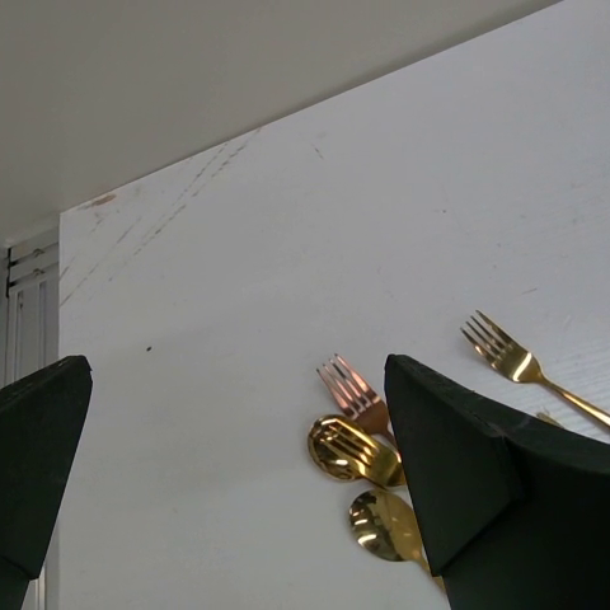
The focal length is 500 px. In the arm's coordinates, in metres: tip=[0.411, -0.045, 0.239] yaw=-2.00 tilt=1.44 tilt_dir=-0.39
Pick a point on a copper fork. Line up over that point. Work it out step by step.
Copper fork: pixel (353, 388)
Spot straight below the gripper: (351, 499)
Offset right in the picture ≈ 0.011 m
Offset up in the picture ≈ 0.075 m
Picture right, in the arm's axes = (cos(yaw), sin(yaw)) = (cos(-2.00), sin(-2.00)) = (-0.416, -0.909)
Picture up, in the arm's axes = (-sin(yaw), cos(yaw)) = (0.909, -0.416)
Move = offset right · picture right + offset up · picture up = 0.011 · (-0.416, -0.909) + 0.075 · (0.909, -0.416) = (0.064, -0.041) m
Target = tip + move = (0.411, -0.045) + (0.064, -0.041) = (0.475, -0.086) m
Distance to move = √(0.064² + (-0.041)²) = 0.076 m
Lined up to begin with (within 0.02 m)? 0.076 ≥ 0.02, so no
